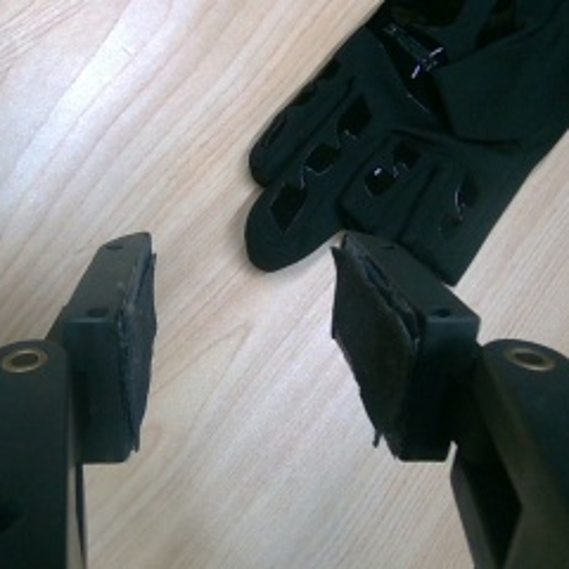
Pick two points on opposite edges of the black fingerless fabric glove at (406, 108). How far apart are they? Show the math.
Real size ≈ 9.5 cm
Endpoints: (334, 56), (516, 188)
Size in the image = √((516 − 334)² + (188 − 56)²) = 225 px
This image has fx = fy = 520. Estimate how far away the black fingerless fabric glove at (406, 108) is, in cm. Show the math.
Depth = focal length × real size ÷ size in the image = 520 × 9.5 ÷ 225 = 22.0 cm
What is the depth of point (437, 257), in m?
0.20
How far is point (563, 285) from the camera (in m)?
0.22
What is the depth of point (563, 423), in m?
0.06
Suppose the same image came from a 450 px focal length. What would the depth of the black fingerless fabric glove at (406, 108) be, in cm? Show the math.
Depth = focal length × real size ÷ size in the image = 450 × 9.5 ÷ 225 = 19.0 cm
